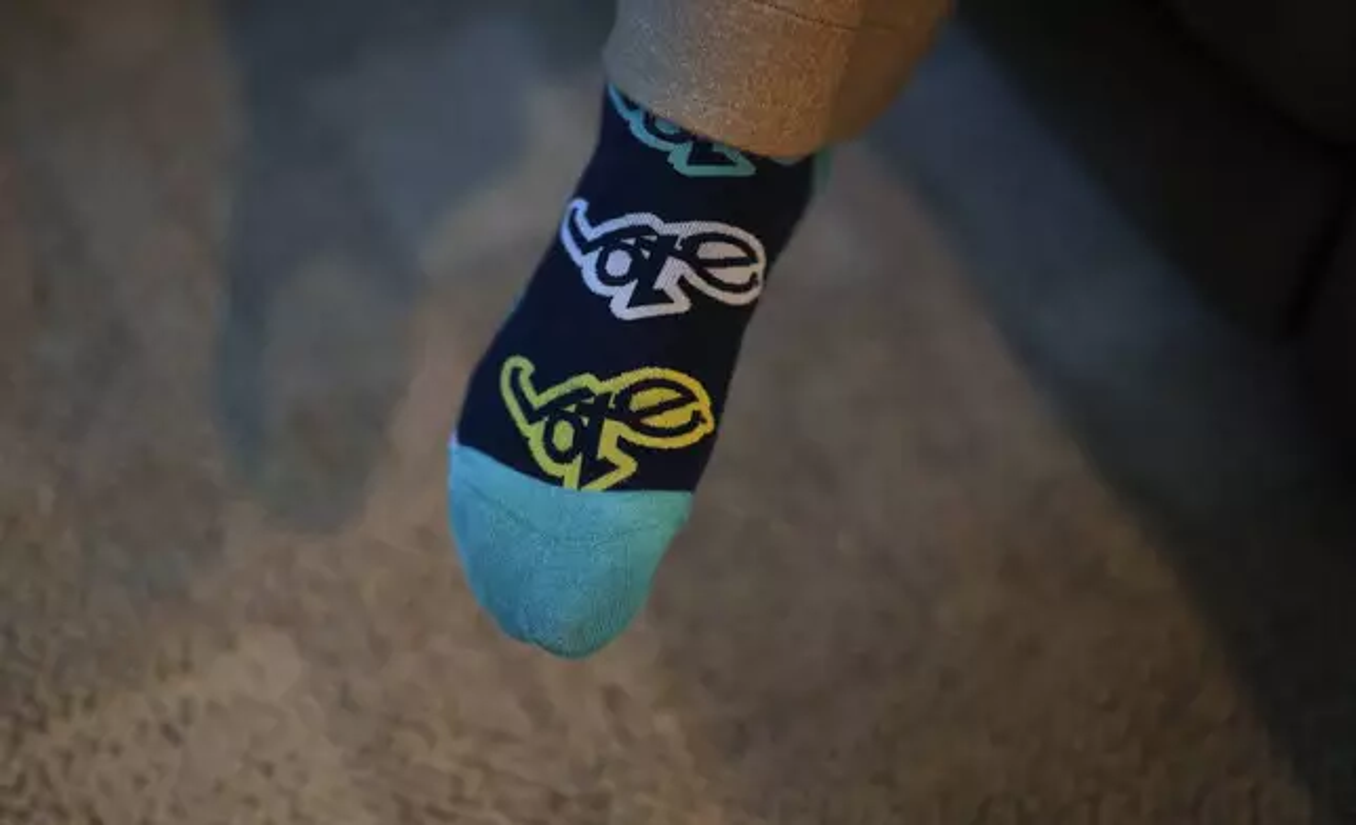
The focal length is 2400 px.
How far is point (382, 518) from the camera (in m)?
1.00
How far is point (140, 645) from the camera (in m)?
0.95
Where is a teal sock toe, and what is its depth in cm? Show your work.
Location: (556, 552)
Edge pixels: (451, 512), (649, 586)
Span in the image = √((649 - 451)² + (586 - 512)²) = 211 px
True span ≈ 7.6 cm
Depth = focal length · true span / span in the image = 2400 · 7.6 / 211 = 86.4 cm
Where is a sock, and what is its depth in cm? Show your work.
Location: (613, 379)
Edge pixels: (516, 636), (702, 139)
Span in the image = √((702 - 516)² + (636 - 139)²) = 531 px
True span ≈ 19.4 cm
Depth = focal length · true span / span in the image = 2400 · 19.4 / 531 = 87.7 cm
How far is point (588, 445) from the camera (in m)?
0.86
